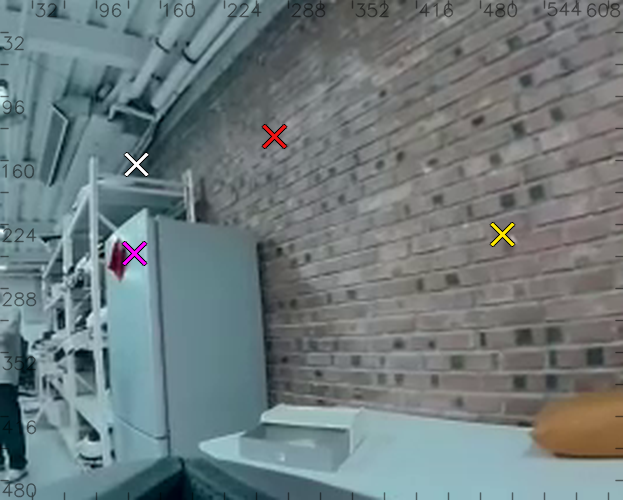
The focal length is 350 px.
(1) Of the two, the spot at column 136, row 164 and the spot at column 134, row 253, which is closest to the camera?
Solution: spot at column 134, row 253
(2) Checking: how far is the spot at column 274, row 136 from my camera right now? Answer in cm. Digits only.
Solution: 163
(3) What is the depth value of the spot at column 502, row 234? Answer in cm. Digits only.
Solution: 99
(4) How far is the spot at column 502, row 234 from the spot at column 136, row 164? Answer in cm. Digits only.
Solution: 270
